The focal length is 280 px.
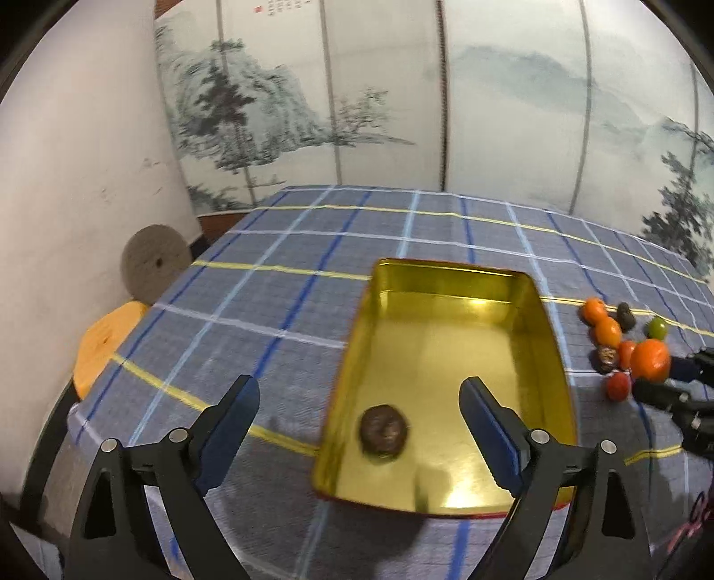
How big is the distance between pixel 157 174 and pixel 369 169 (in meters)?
1.239

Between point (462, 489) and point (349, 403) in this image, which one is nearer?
point (462, 489)

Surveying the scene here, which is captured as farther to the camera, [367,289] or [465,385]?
[367,289]

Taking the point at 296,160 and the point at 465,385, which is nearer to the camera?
the point at 465,385

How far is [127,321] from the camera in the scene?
55.2 cm

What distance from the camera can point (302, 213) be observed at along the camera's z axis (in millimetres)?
518

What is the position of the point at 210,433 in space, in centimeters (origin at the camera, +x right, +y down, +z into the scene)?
(-4.5, 4.0, 6.8)

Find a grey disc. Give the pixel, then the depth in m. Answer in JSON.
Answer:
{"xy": [156, 263], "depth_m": 1.212}

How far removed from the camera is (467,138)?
2.318 ft

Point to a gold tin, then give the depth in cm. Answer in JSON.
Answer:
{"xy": [446, 348], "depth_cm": 25.5}

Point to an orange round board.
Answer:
(107, 348)

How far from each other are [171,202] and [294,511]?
173.3cm

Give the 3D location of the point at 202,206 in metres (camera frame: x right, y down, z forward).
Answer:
(-0.951, -0.584, 1.417)

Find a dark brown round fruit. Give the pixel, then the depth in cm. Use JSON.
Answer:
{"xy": [384, 430], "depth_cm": 17.4}

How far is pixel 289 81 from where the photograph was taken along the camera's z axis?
33.38 inches

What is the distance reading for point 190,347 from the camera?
0.905ft

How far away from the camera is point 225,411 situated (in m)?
0.079

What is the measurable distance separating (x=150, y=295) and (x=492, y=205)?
5.193 feet

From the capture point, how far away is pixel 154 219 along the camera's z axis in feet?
3.966

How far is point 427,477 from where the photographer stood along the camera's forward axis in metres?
0.168

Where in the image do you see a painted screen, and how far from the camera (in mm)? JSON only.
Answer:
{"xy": [401, 89], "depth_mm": 700}

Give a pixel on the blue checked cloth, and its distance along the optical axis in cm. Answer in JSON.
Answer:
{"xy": [290, 312], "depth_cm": 30.8}

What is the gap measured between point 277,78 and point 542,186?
1127 mm
